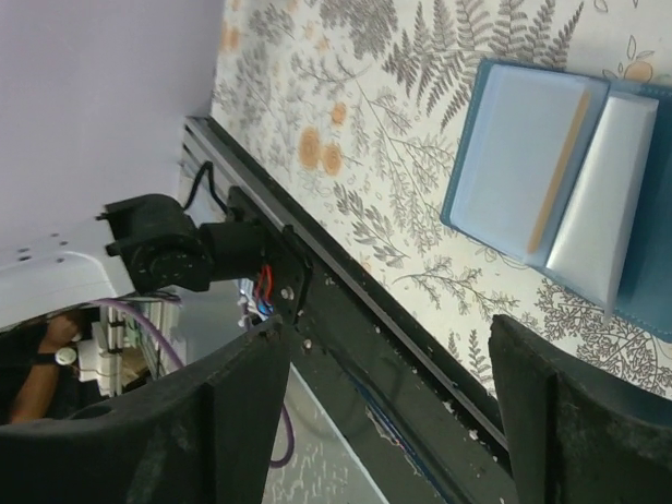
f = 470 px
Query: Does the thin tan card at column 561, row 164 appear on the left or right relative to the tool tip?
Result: The thin tan card at column 561, row 164? right.
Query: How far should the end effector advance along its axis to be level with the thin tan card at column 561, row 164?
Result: Something like 0.108 meters.
